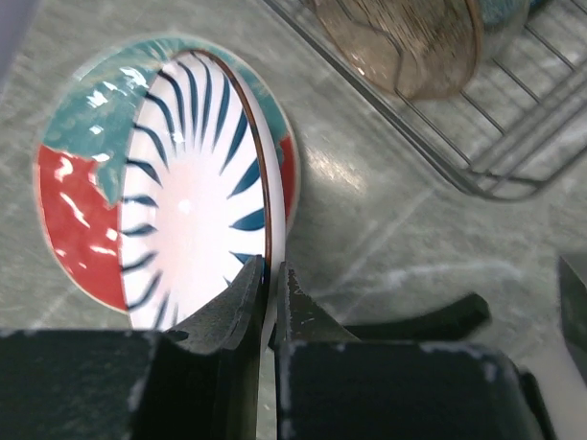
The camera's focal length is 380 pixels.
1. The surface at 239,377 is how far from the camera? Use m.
0.061 metres
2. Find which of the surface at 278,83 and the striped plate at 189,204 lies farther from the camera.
the surface at 278,83
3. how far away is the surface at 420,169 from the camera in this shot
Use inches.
11.3 inches
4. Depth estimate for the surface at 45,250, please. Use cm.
33.7 centimetres
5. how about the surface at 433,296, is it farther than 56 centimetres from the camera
no
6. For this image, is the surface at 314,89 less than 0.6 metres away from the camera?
yes
